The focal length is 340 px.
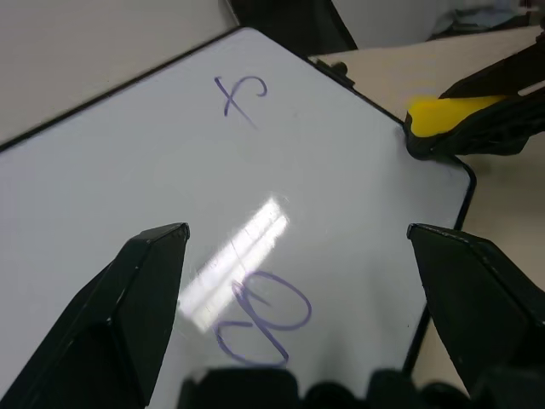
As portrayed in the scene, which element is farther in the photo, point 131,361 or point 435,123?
point 435,123

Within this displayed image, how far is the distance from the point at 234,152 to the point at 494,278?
0.470ft

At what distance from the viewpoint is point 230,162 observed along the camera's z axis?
0.182 m

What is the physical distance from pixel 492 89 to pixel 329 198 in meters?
0.125

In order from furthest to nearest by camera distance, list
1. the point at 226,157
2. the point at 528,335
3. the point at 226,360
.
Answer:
1. the point at 226,157
2. the point at 226,360
3. the point at 528,335

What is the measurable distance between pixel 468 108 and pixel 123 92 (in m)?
0.203

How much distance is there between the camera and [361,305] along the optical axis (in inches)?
6.01

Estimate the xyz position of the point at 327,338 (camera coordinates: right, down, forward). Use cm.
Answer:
(2.4, 5.7, 14.4)

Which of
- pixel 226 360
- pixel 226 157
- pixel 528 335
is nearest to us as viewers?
pixel 528 335

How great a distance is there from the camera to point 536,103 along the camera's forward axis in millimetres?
168

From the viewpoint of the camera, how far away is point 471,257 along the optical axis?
0.240ft

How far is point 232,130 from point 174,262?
0.118 meters

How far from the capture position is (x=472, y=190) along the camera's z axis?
220 mm

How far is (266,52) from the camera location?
0.236m

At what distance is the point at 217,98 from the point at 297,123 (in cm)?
5.1

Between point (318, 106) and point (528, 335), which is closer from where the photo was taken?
point (528, 335)

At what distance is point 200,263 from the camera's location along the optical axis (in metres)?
0.149

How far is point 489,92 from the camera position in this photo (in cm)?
20.5

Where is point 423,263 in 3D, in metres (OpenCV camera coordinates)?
(0.045, 0.017, 0.098)

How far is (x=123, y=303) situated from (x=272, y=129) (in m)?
0.158

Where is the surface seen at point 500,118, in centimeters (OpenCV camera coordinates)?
(12.3, -4.7, 17.8)

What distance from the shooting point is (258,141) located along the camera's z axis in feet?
0.640

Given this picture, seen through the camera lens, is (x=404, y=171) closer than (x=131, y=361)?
No
